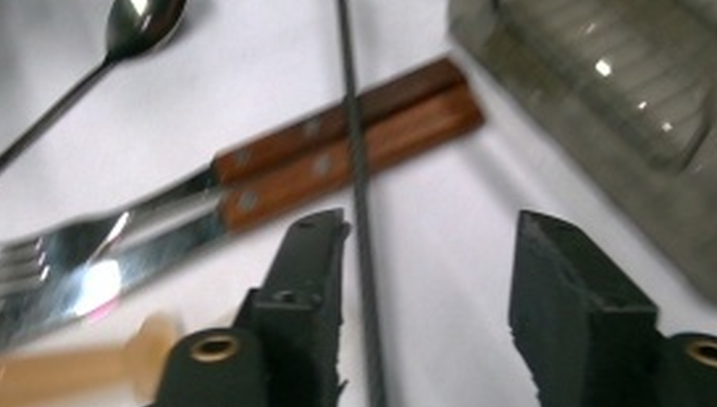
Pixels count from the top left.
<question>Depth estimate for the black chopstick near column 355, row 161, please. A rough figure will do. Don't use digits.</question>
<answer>eight inches</answer>
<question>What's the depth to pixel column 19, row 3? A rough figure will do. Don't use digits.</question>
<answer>eleven inches</answer>
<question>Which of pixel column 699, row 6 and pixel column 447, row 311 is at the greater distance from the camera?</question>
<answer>pixel column 447, row 311</answer>
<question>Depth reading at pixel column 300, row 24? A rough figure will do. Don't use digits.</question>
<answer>ten inches</answer>
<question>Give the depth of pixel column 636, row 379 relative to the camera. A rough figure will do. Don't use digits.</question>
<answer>three inches</answer>
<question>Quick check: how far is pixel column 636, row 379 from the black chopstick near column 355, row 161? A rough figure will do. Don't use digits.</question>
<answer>five inches</answer>
